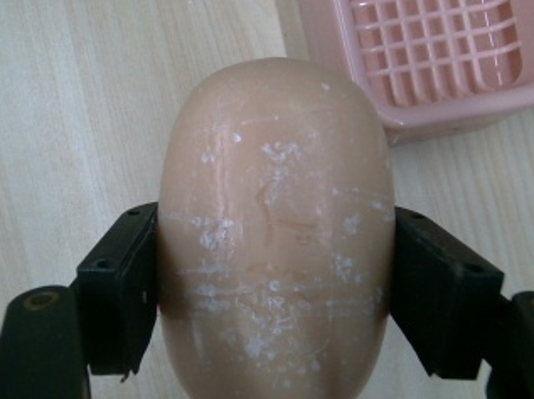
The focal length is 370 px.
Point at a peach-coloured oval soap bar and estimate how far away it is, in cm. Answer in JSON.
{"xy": [275, 233], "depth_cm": 6.9}
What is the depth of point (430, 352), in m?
0.072
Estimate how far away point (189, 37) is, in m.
0.163
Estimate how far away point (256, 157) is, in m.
0.070
